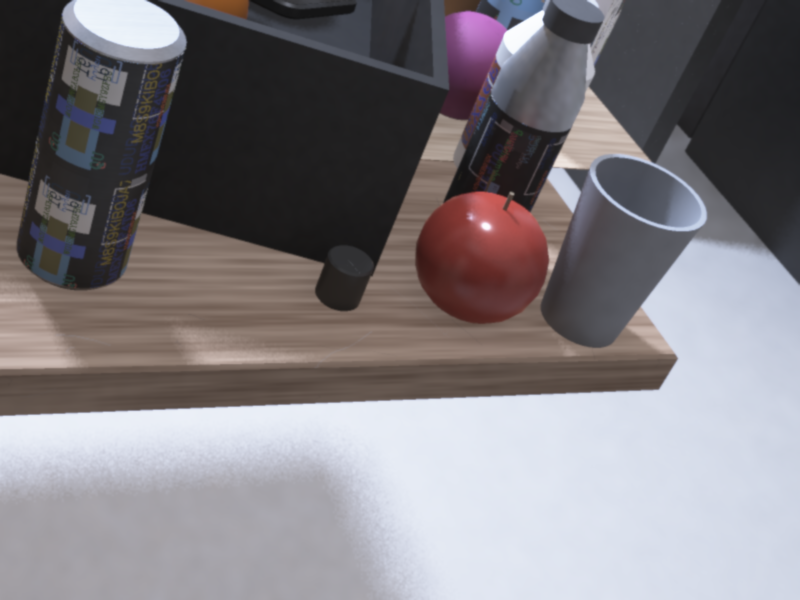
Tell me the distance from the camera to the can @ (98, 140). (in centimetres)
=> 56.4
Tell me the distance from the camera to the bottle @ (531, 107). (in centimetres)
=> 69.6
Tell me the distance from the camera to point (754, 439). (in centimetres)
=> 209.2
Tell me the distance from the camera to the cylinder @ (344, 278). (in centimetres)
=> 66.2
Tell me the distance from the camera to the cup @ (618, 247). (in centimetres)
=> 67.8
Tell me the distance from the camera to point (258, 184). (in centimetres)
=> 67.2
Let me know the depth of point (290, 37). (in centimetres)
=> 62.5
